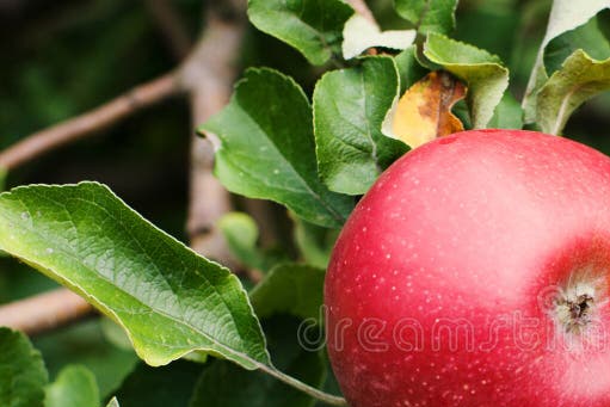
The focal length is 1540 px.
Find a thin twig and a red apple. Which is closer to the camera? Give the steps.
Thin twig: at (205, 104), depth ≈ 43.9 cm
Red apple: at (515, 320), depth ≈ 29.0 cm
Comparison: 29.0 < 43.9
Closer to the camera: red apple
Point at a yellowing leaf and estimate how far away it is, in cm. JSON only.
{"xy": [429, 109], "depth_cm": 32.9}
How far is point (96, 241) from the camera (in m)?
0.32
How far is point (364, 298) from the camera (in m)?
0.30
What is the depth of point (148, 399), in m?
0.37
